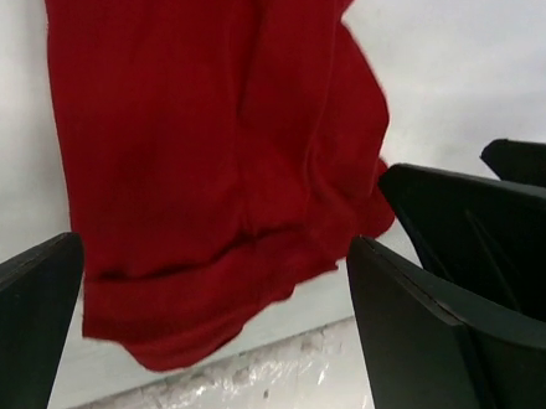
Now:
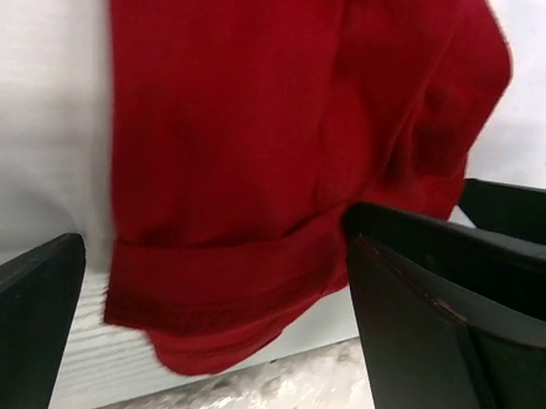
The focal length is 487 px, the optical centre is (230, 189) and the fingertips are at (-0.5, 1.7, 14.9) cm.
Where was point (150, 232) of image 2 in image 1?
[110, 271]
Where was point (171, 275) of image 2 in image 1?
[132, 299]
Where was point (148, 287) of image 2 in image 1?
[115, 309]
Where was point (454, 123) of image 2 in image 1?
[351, 158]
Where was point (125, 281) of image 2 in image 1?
[96, 307]
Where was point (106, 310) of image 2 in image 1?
[85, 328]
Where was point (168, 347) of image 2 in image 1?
[142, 351]
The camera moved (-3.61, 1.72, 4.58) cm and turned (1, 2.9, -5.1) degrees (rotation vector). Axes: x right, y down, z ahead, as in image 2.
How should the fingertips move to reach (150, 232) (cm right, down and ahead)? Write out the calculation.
Same point in image 1: (110, 271)
Lens distortion: small
With the camera's turn undone = (110, 271) rotated by (-1, -2.9, 5.1) degrees = (76, 269)
Disparity in x = 76 - 150 = -74 px
Pixels from centre = 76 - 230 = -154 px
Depth = (focal length * move right - pixels from centre * move ahead) / disparity = (487 * (-3.61) - (-154) * 4.58) / (-74) = (-1758.07 - (-705.32)) / (-74) = -1052.75 / (-74) = 14.2 cm
Right of the camera = (x - centre x) * depth / focal length = (150 - 230) * 14.2 / 487 = -2.3 cm
Down from the camera = (y - centre y) * depth / focal length = (232 - 189) * 14.2 / 487 = 1.3 cm
Offset = (right, down, depth) - fingertips = (-2.3, 1.3, 14.2) - (-0.5, 1.7, 14.9) = (-1.8, -0.4, -0.7) cm
Is that point where the fingertips would close? yes
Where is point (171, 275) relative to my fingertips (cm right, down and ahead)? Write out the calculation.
Same point in image 1: (132, 299)
Lens distortion: small
With the camera's turn undone = (132, 299) rotated by (-1, -2.9, 5.1) degrees = (96, 299)
Disparity in x = 96 - 171 = -75 px
Pixels from centre = 96 - 230 = -134 px
Depth = (focal length * move right - pixels from centre * move ahead) / disparity = (487 * (-3.61) - (-134) * 4.58) / (-75) = (-1758.07 - (-613.72)) / (-75) = -1144.35 / (-75) = 15.3 cm
Right of the camera = (x - centre x) * depth / focal length = (171 - 230) * 15.3 / 487 = -1.9 cm
Down from the camera = (y - centre y) * depth / focal length = (275 - 189) * 15.3 / 487 = 2.7 cm
Offset = (right, down, depth) - fingertips = (-1.9, 2.7, 15.3) - (-0.5, 1.7, 14.9) = (-1.4, 1.0, 0.4) cm
Is that point where the fingertips would close? yes
